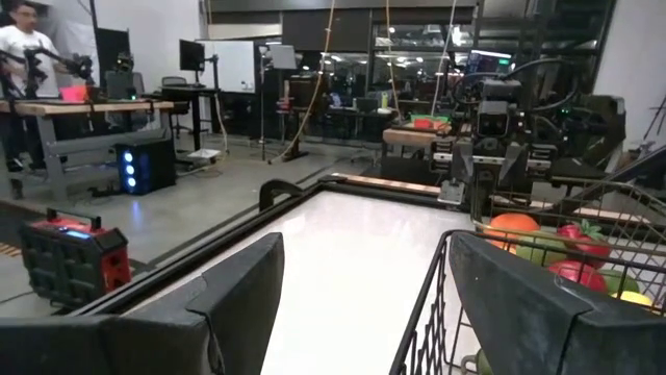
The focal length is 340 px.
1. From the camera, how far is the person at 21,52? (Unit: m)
2.66
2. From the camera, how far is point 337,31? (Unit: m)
4.03
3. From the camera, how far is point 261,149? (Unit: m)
5.01
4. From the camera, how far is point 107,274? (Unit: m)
1.48
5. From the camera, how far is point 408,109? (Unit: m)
3.79
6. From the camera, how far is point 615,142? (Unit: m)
2.48
